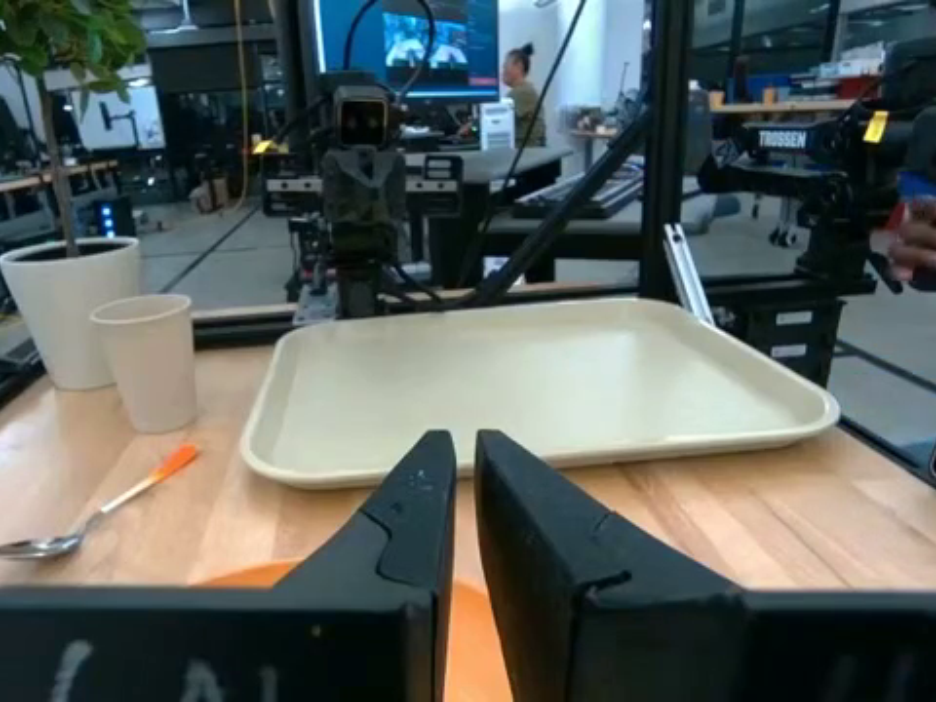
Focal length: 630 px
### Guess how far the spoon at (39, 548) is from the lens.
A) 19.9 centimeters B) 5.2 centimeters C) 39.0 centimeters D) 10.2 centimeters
C) 39.0 centimeters

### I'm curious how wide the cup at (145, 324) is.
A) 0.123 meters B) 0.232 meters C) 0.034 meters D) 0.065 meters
D) 0.065 meters

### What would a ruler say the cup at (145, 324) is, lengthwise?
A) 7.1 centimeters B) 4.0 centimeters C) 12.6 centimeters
C) 12.6 centimeters

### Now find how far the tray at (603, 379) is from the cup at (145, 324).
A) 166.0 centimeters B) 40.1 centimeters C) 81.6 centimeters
B) 40.1 centimeters

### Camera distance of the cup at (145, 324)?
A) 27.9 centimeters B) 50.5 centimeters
B) 50.5 centimeters

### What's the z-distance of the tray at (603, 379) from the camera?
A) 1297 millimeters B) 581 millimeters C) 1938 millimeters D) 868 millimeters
B) 581 millimeters

